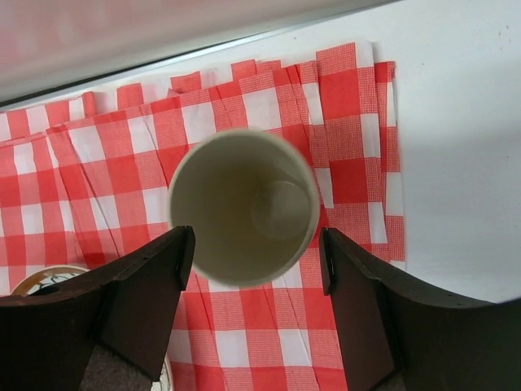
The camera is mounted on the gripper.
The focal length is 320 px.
How far are the tips of the gripper jaws from the cup near (x=242, y=187)? [m] Distance from the claw tips to the cup near (x=242, y=187) is estimated at 0.085 meters.
